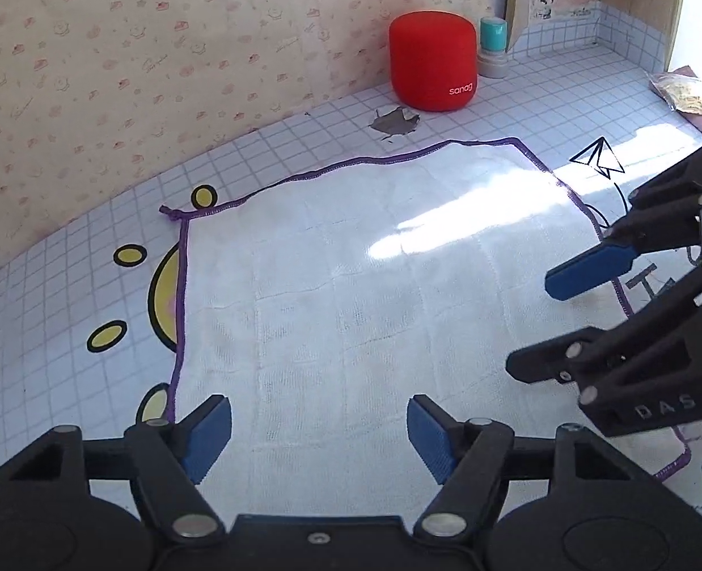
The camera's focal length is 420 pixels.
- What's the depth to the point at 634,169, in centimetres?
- Estimated at 29.0 centimetres.
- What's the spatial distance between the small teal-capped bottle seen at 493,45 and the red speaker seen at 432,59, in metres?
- It's about 0.106 metres.
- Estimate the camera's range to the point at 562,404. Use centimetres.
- 19.3 centimetres from the camera.
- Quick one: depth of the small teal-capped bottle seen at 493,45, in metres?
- Roughly 0.355 metres from the viewpoint.
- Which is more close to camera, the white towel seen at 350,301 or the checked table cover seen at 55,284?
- The white towel is nearer the lens.
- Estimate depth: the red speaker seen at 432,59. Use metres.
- 0.306 metres, roughly.
